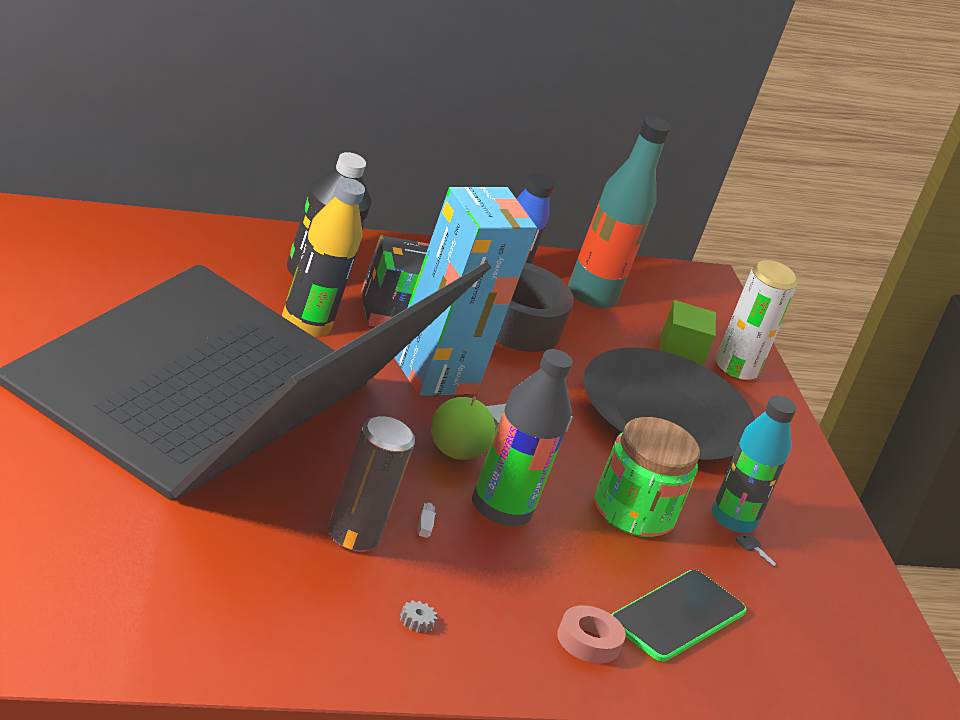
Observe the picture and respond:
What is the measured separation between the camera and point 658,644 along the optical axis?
11.117 ft

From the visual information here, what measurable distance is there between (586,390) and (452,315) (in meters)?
0.202

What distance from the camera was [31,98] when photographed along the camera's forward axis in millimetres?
3781

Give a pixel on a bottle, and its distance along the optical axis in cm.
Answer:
(326, 261), 361.0 cm

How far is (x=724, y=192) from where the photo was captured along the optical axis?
19.564ft

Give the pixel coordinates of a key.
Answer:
[753, 546]

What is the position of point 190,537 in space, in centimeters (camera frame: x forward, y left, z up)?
(331.9, 27.9, -17.1)

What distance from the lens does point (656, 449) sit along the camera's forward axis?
3507 mm

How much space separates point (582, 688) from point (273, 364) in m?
0.516

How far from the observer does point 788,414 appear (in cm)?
353.5

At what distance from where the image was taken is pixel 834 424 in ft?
16.989

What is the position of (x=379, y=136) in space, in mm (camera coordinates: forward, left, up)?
(3938, 115, 256)

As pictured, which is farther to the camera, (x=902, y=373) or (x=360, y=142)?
(x=902, y=373)

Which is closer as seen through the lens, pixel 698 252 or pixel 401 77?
pixel 401 77

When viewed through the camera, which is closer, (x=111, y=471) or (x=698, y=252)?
(x=111, y=471)

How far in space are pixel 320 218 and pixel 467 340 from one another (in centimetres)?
20.0

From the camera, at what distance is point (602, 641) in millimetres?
3347

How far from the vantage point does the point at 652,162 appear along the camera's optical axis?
3797 millimetres

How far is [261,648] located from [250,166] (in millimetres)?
857
